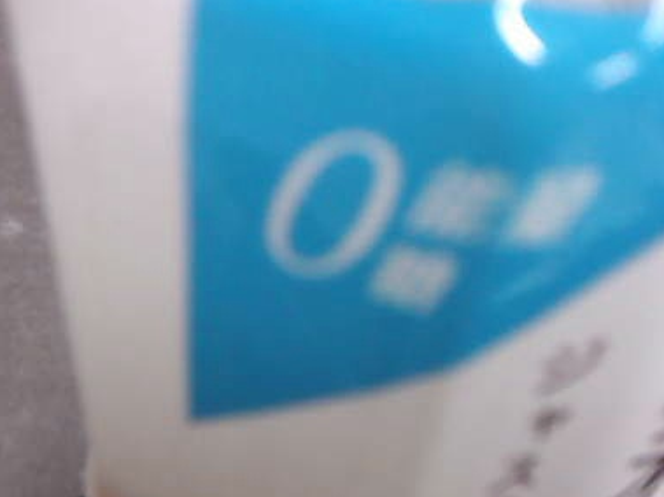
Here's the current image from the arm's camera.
The spot at (67, 184) and the spot at (473, 478) differ in depth, and the closer of them is the spot at (473, 478).
The depth of the spot at (11, 471) is 25.9 cm.
Along the camera's viewing axis, the spot at (347, 433) is 4.7 cm out.
